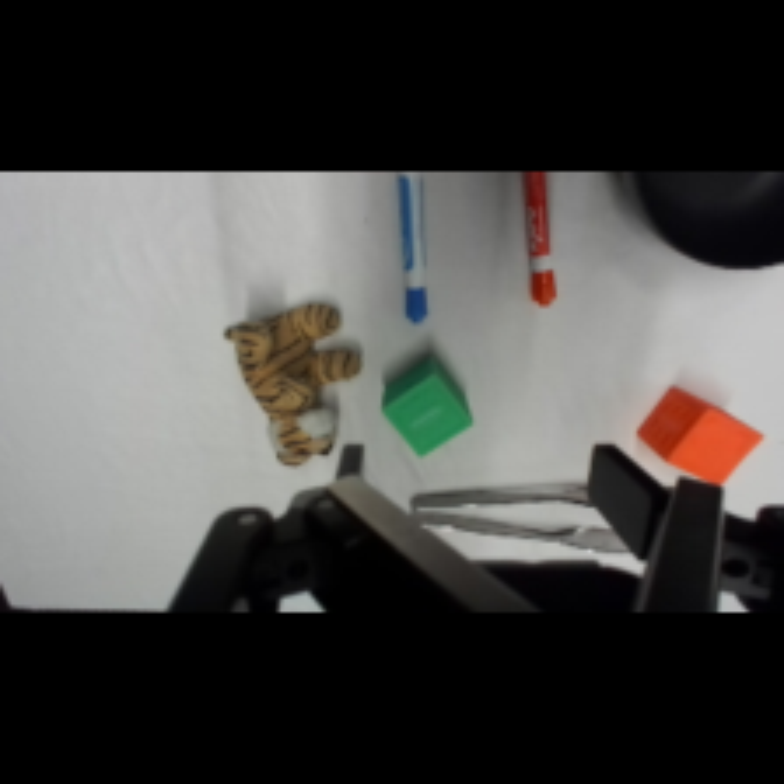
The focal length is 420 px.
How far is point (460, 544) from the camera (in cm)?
44.5
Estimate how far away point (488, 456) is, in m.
0.41
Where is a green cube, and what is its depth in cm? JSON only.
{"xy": [425, 404], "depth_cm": 33.9}
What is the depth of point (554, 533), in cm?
43.6
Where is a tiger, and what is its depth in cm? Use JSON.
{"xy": [292, 372], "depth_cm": 34.5}
